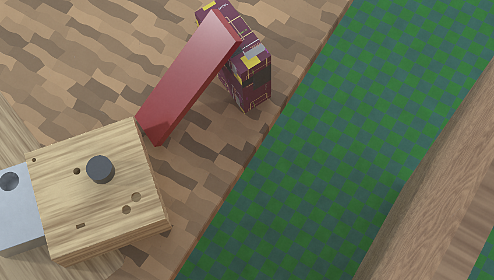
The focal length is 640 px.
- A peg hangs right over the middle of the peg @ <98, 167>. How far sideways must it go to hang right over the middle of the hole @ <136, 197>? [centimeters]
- Approximately 6.5 cm.
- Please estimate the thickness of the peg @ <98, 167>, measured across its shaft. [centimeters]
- Approximately 3.7 cm.
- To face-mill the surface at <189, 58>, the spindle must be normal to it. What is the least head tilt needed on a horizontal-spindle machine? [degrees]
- Approximately 44°.
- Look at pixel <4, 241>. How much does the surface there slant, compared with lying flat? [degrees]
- Approximately 0°.
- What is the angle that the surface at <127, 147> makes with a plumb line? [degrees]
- Approximately 90°.
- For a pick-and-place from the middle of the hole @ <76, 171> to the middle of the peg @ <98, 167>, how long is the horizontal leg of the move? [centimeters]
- Approximately 3.8 cm.
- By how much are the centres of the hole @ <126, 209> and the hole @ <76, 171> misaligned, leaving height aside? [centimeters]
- Approximately 9.7 cm.
